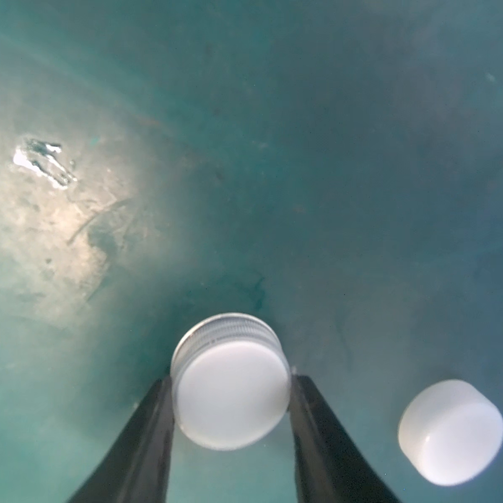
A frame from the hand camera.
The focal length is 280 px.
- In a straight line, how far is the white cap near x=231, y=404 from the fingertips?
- About 7 millimeters.
